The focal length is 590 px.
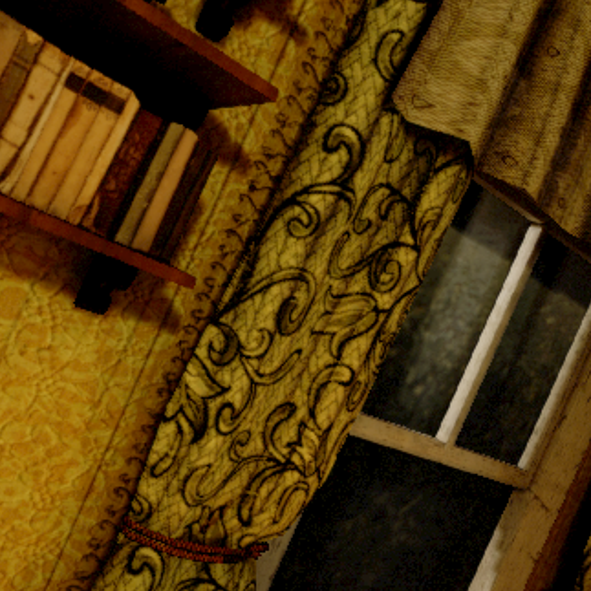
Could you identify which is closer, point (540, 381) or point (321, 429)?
point (321, 429)

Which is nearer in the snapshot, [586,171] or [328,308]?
[328,308]

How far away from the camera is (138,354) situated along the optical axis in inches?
44.2

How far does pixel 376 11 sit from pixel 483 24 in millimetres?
203

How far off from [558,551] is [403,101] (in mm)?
1722

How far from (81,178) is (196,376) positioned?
43 centimetres

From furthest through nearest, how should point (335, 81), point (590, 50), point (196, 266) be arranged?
1. point (590, 50)
2. point (196, 266)
3. point (335, 81)

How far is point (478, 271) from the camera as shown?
66.4 inches

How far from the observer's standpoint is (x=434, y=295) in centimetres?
162

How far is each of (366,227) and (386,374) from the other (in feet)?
1.77

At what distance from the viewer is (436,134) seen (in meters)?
1.19

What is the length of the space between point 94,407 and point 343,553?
2.94 feet

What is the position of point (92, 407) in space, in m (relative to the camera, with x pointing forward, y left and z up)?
(1.09, 0.40, -0.21)

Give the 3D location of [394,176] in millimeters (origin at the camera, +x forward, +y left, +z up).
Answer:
(1182, -186, 237)

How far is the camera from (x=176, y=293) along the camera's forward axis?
1.14 m

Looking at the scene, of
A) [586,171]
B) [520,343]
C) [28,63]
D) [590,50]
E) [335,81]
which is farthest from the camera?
[520,343]

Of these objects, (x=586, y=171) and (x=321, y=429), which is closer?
(x=321, y=429)

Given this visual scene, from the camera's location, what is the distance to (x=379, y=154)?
1.10 m

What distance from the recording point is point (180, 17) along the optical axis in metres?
1.02

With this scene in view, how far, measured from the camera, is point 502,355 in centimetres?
182

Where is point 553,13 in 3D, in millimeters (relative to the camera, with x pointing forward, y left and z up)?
(1227, -502, 563)

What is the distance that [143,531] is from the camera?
1.07m

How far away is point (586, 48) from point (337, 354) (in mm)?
809
